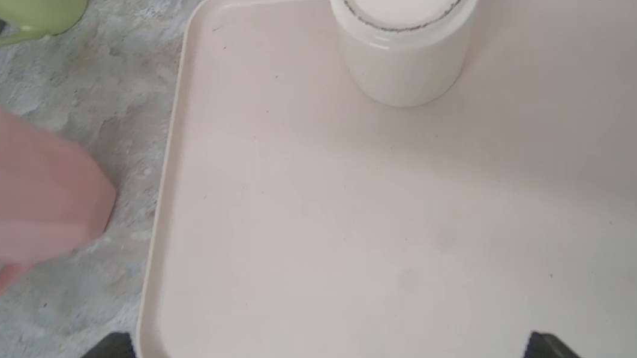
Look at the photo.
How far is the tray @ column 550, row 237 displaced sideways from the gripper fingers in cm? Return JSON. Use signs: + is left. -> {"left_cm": -13.3}
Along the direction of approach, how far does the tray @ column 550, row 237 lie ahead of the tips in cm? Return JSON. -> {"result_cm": 12.8}
